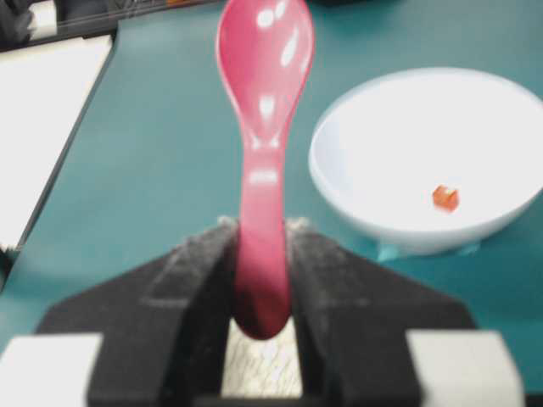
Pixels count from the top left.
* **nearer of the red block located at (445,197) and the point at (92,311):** The point at (92,311).
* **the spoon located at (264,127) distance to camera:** 176 millimeters.
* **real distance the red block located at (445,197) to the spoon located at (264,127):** 243 millimeters.
